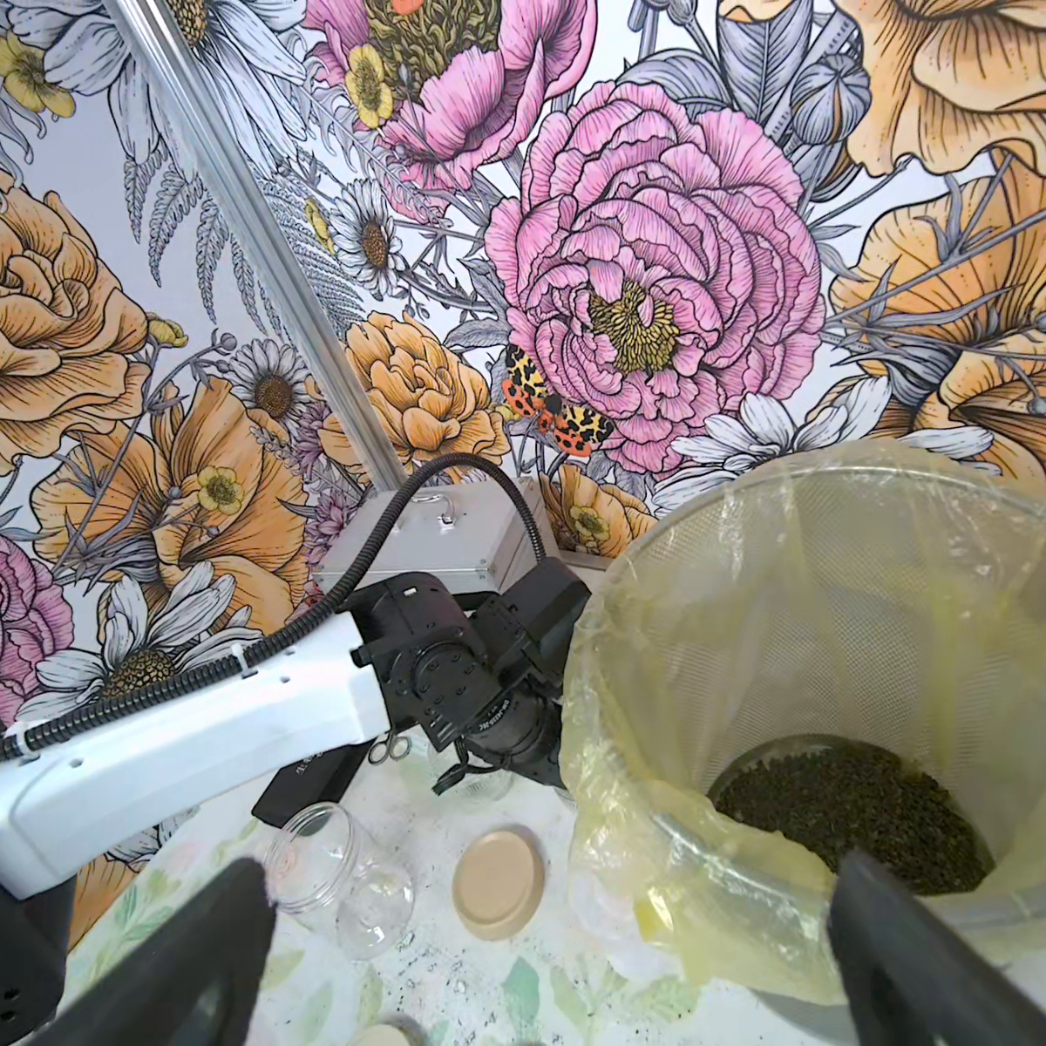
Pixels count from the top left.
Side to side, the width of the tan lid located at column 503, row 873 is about eight centimetres.
